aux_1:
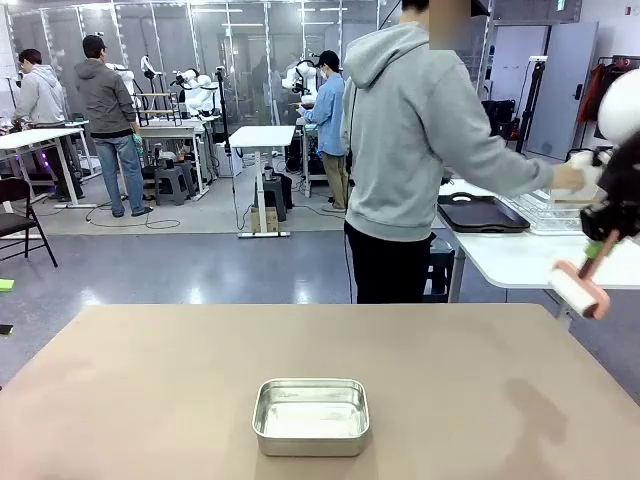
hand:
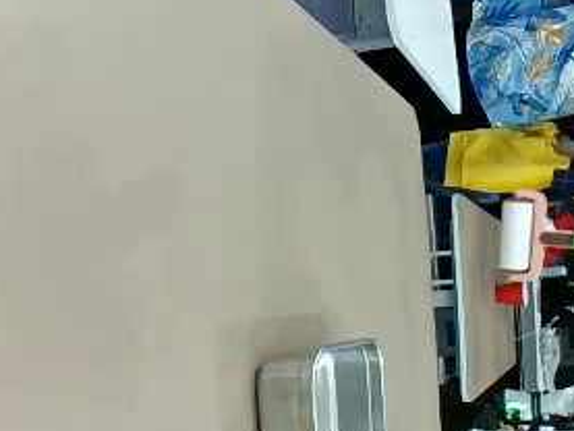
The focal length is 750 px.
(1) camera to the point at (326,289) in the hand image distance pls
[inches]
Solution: 29.7 inches.
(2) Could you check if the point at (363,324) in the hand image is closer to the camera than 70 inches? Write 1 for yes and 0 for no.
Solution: 1
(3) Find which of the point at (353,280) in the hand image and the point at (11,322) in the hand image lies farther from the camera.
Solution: The point at (353,280) in the hand image.
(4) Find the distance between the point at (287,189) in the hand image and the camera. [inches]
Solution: 27.3 inches.
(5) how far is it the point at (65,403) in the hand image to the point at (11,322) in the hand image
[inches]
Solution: 2.3 inches.
